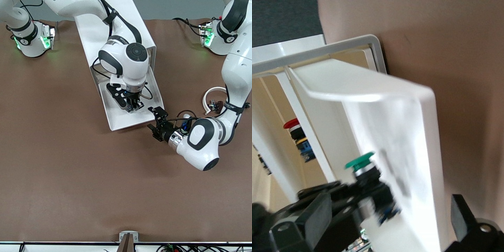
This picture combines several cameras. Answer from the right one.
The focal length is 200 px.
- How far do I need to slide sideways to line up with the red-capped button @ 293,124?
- Left: 18.2 centimeters
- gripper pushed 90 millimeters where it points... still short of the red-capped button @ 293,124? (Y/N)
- Y
